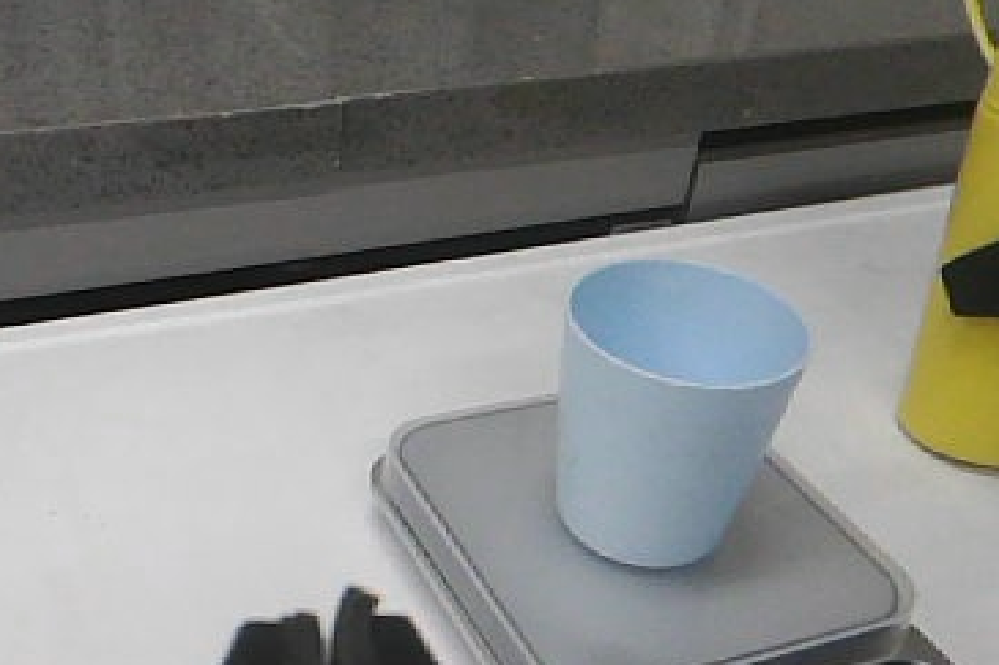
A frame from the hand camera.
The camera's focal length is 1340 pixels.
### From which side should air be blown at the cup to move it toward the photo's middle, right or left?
right

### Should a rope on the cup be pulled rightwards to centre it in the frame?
no

